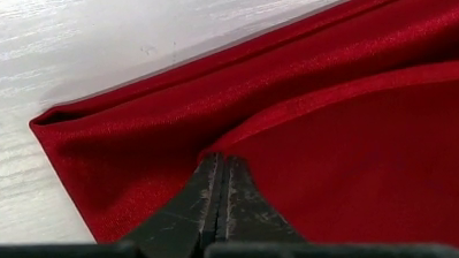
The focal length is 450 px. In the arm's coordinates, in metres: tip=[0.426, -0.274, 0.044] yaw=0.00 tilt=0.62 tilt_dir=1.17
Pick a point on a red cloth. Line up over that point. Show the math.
Red cloth: pixel (428, 111)
Going straight down, the gripper lands at: (215, 143)
Error right in the picture ≈ 0.091 m
Error up in the picture ≈ 0.003 m
Picture right, in the arm's axes = (cos(yaw), sin(yaw)) = (cos(0.00), sin(0.00)) = (1.000, 0.000)
Picture up, in the arm's axes = (-sin(yaw), cos(yaw)) = (0.000, 1.000)
Move = error right × picture right + error up × picture up = 0.091 × (1.000, 0.000) + 0.003 × (0.000, 1.000) = (0.091, 0.003) m
Target = tip + move = (0.426, -0.274) + (0.091, 0.003) = (0.517, -0.271) m
Length of the move = √(0.091² + 0.003²) = 0.091 m
Lined up before moving (within 0.02 m)? 0.091 ≥ 0.02, so no
